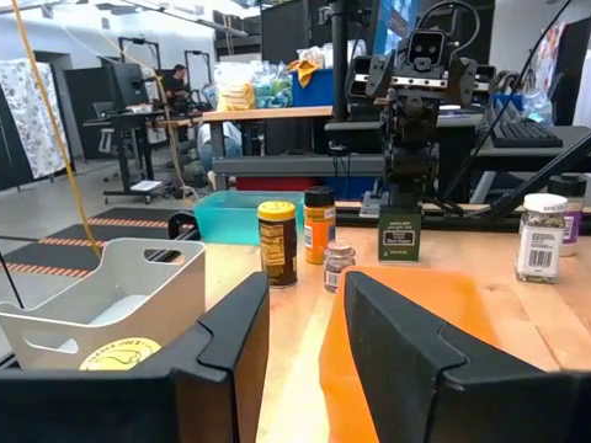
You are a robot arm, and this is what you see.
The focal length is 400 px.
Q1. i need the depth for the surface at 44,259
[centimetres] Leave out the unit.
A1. 281.0

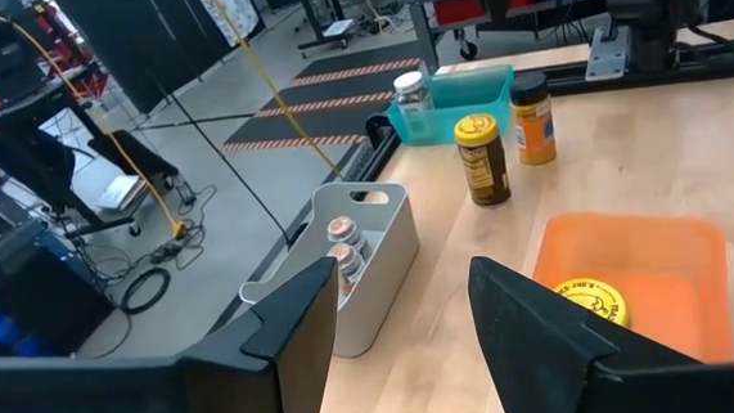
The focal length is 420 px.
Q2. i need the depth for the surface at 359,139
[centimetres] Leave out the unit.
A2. 262.7

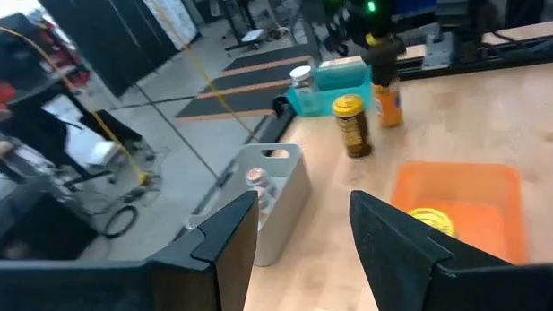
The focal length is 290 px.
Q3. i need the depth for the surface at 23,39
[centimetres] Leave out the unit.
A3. 226.7

